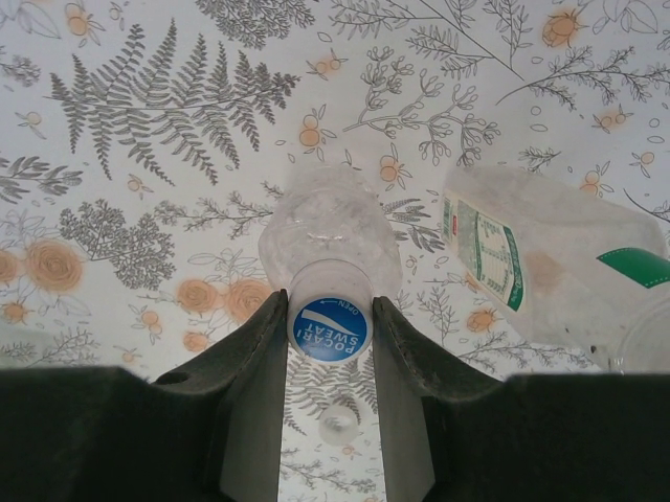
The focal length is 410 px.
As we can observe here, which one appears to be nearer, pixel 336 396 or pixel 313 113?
pixel 313 113

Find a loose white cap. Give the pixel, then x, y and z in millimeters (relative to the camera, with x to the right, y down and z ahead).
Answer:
(337,424), at (0, 148, 347)

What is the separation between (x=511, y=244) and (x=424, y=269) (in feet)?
0.41

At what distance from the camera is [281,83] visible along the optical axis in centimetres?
26.1

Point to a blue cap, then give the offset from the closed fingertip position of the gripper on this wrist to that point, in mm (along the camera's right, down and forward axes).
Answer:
(330, 326), offset (0, 6, -15)

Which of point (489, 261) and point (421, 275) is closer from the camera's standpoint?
point (489, 261)

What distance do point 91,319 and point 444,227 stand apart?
10.74 inches

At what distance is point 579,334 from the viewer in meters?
0.14

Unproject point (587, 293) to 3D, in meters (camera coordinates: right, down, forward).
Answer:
(0.082, 0.014, 0.133)

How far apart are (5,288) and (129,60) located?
7.73 inches

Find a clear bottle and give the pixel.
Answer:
(327, 234)

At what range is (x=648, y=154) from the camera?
10.84 inches

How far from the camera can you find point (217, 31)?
25.1 centimetres

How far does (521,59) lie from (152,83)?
23.4cm

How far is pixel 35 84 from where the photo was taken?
261 mm

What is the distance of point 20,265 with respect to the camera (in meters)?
0.30

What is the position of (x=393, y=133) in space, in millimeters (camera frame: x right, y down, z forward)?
(37, -76, 271)

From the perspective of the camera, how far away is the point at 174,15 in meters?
0.25

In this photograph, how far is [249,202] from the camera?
286mm

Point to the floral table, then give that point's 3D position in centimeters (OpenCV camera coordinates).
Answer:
[136,126], at (-13.2, -8.1, 26.9)

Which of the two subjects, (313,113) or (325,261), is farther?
(313,113)
